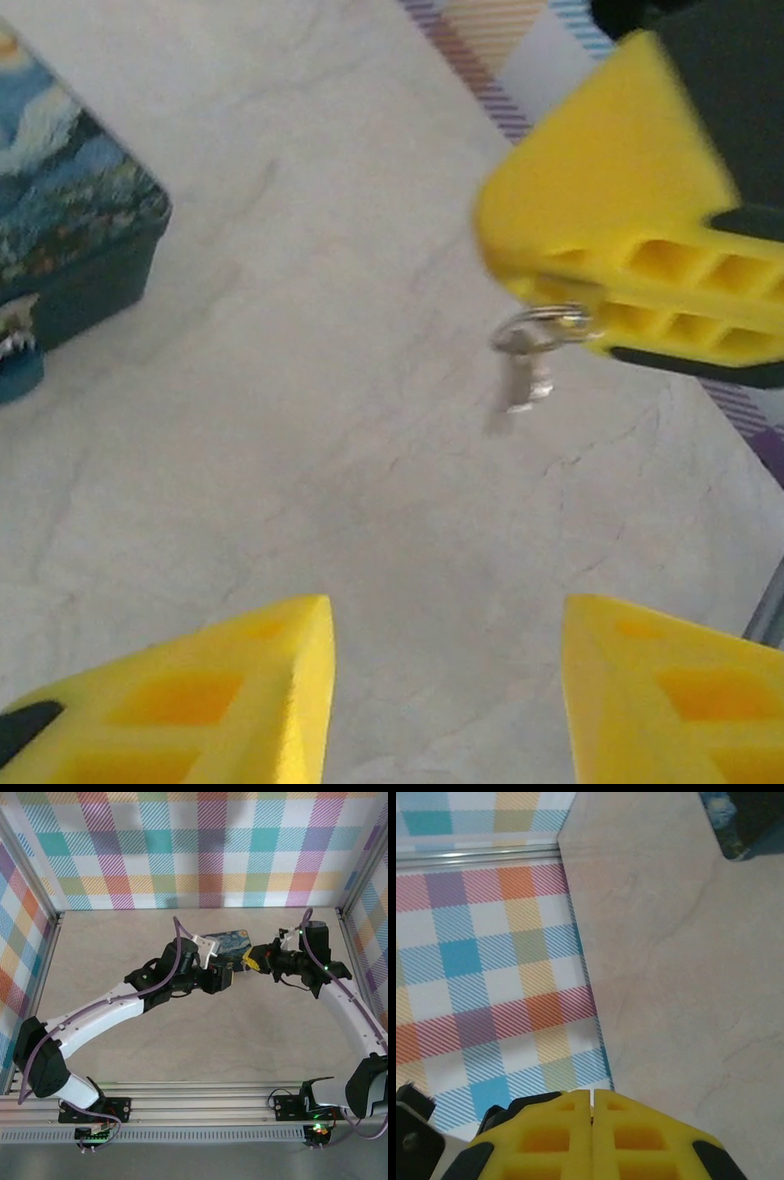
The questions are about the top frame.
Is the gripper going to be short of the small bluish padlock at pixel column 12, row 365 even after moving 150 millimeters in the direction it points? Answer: yep
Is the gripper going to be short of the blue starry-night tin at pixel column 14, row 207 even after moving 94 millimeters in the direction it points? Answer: yep
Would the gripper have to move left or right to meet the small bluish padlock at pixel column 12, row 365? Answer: left
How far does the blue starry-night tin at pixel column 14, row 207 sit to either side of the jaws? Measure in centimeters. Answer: left 17.4
